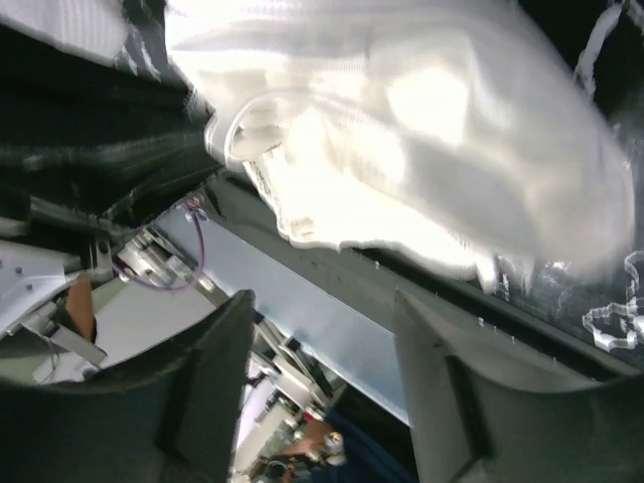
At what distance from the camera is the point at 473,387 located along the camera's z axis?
0.067 m

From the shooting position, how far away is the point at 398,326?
138mm

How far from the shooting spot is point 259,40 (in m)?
0.110

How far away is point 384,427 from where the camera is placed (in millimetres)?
1065

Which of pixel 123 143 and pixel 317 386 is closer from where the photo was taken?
pixel 123 143

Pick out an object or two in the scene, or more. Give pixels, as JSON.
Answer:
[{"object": "mesh", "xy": [423, 131]}]

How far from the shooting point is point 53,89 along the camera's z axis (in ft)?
0.400

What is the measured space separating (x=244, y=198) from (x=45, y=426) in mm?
354

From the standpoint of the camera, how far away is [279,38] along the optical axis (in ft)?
0.354

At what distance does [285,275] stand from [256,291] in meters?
0.225

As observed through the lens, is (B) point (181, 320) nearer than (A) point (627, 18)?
No

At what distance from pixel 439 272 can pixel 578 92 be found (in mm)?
162

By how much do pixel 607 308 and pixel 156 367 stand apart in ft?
0.662

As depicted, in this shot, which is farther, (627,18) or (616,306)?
(616,306)

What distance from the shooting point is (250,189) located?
36.5 centimetres

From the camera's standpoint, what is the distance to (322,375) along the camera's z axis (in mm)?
1003

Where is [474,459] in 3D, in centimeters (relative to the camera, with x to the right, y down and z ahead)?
(2.6, 3.7, 6.8)

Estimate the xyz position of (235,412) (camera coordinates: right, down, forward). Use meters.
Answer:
(-0.027, 0.050, 0.118)
